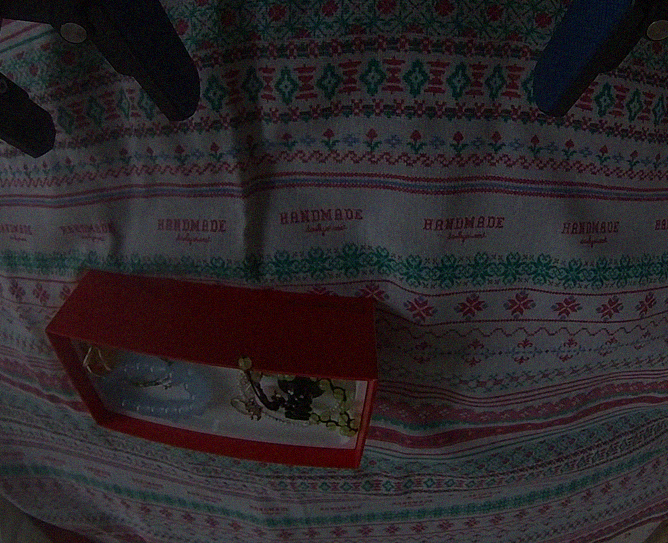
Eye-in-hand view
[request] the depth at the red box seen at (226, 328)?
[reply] 7.6 in
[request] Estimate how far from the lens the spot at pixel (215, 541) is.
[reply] 15.3 in
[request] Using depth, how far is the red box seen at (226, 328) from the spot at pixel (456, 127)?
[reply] 5.8 in
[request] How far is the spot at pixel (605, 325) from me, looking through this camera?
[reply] 7.8 in
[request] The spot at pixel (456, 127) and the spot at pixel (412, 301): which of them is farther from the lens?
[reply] the spot at pixel (412, 301)
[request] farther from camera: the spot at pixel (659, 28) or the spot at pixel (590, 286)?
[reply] the spot at pixel (590, 286)
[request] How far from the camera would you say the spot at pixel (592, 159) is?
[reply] 6.3 in
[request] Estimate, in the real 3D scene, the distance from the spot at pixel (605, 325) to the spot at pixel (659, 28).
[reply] 7.8 in
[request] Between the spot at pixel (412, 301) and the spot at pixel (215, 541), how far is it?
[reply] 16.5 in
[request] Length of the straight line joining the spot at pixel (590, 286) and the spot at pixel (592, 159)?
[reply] 2.8 in
